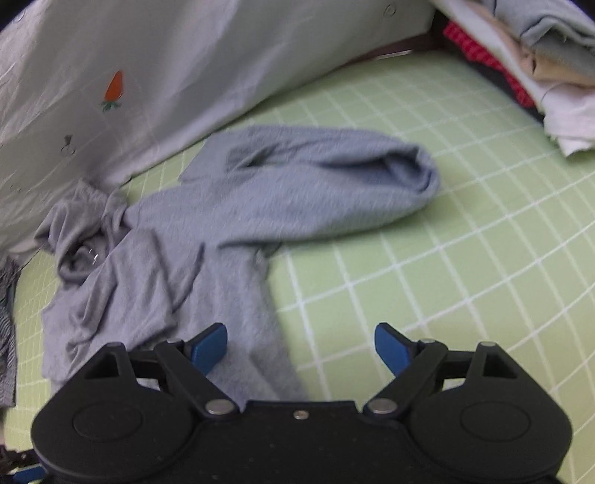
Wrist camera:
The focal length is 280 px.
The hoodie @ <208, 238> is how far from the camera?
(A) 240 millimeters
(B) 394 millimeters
(A) 240 millimeters

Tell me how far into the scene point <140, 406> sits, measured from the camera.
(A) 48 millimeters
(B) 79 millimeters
(A) 48 millimeters

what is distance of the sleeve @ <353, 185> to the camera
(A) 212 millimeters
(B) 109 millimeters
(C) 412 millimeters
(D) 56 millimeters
(A) 212 millimeters

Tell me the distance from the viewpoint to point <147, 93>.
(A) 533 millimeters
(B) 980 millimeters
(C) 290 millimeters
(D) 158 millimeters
(C) 290 millimeters

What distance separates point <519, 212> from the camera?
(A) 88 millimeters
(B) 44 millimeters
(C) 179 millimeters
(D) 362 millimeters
(C) 179 millimeters

